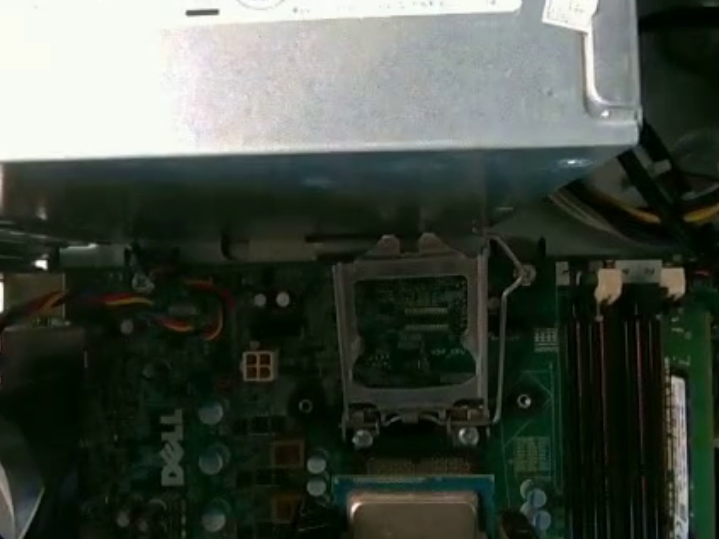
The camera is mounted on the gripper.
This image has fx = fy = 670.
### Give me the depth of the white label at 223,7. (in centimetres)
9.3 centimetres

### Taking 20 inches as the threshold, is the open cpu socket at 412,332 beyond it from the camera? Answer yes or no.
No

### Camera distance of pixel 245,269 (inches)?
9.3 inches

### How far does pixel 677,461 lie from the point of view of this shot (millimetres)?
209 millimetres

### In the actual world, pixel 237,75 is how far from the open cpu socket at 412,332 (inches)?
6.0 inches

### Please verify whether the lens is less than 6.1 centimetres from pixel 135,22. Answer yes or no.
No

